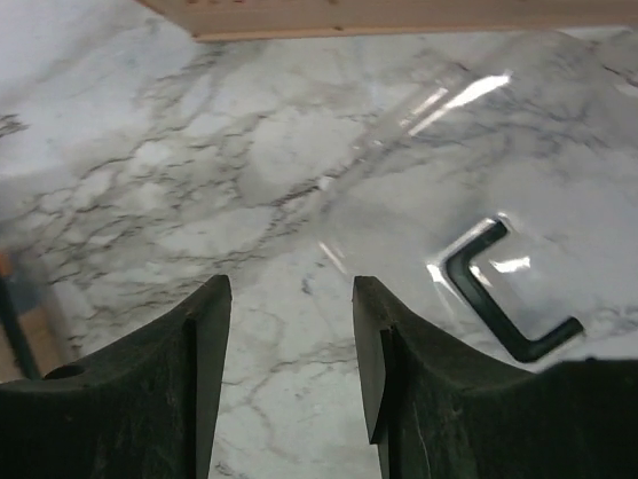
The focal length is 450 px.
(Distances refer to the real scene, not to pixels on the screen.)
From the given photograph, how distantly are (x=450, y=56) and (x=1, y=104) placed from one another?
0.269 m

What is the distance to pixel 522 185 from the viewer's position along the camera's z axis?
0.254m

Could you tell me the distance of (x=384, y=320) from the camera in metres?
0.102

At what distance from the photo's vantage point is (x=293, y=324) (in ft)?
0.939

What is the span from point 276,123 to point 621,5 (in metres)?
0.175

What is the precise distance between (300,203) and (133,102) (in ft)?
0.380

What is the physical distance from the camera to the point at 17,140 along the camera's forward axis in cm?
27.5

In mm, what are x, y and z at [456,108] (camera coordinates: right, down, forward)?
(76, -72, 247)

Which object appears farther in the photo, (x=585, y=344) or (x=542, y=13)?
(x=585, y=344)

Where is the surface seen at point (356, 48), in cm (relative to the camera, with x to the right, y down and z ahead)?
(2.1, -10.5, 24.5)

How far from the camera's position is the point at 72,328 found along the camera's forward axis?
30.2cm

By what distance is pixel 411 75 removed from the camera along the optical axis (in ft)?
0.806

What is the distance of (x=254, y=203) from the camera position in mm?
270

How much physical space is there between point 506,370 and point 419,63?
0.208 m

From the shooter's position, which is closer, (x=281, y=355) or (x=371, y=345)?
(x=371, y=345)

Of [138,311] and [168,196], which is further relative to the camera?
[138,311]

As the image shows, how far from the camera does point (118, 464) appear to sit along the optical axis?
0.063 metres

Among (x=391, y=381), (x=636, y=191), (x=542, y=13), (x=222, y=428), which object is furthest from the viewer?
(x=222, y=428)

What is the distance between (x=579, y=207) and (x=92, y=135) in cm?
28.9

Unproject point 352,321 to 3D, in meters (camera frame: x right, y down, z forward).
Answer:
(0.021, 0.051, 0.282)

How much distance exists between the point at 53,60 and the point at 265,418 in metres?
0.261

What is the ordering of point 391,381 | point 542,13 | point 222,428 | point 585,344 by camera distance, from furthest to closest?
point 222,428 → point 585,344 → point 542,13 → point 391,381

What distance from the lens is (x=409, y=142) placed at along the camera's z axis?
0.833 feet
